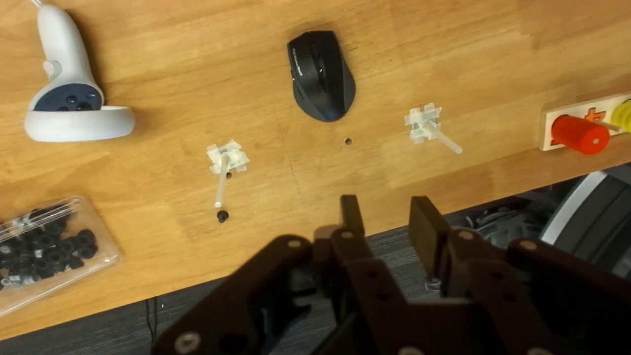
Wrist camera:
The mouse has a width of 2.5 inches.
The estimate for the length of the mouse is 4.0 inches.
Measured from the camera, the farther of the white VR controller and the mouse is the mouse.
